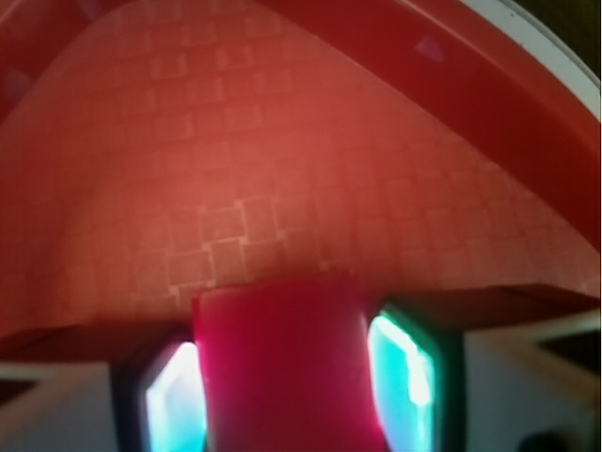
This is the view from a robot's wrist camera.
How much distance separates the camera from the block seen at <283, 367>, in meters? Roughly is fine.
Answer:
About 0.05 metres.
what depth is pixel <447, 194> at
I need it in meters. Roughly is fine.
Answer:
About 0.07 metres.
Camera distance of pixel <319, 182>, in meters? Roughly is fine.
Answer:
About 0.07 metres.
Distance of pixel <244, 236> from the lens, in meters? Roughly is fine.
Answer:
About 0.07 metres.
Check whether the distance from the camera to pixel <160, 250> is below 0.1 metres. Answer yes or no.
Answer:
Yes.
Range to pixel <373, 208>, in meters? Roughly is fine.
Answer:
About 0.07 metres.
